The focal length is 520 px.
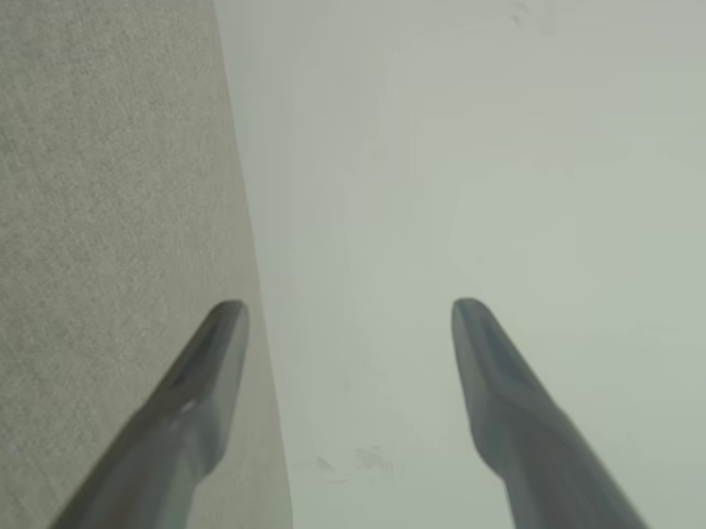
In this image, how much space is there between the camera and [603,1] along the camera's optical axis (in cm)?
49.7

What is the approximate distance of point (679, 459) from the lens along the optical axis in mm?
828

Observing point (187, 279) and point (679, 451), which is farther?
point (679, 451)

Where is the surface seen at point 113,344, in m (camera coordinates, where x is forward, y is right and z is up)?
(0.220, -0.101, -0.034)

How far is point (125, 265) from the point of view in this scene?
0.227m

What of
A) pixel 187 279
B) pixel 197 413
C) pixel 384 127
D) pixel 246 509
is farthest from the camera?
pixel 384 127

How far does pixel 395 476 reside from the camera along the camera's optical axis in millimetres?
931

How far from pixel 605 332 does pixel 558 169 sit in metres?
0.259

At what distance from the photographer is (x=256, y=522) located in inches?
16.62

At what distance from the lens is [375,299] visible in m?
0.718

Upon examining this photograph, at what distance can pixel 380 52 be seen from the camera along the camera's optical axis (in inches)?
21.36

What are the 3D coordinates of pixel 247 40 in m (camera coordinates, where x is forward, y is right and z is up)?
(0.548, -0.110, 0.232)

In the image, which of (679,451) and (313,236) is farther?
(679,451)

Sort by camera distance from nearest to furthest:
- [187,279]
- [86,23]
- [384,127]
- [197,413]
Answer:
[197,413]
[86,23]
[187,279]
[384,127]

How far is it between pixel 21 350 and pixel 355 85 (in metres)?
0.463

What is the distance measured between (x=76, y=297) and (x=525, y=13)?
19.32 inches

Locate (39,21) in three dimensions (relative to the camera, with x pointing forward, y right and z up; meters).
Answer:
(0.173, -0.103, 0.080)

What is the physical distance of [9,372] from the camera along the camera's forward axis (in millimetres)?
165

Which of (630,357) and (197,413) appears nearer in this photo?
(197,413)

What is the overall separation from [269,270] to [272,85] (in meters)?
0.243

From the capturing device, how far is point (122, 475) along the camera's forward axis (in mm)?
67

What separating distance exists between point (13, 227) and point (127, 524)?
0.450 feet

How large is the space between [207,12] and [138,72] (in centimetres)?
9.8
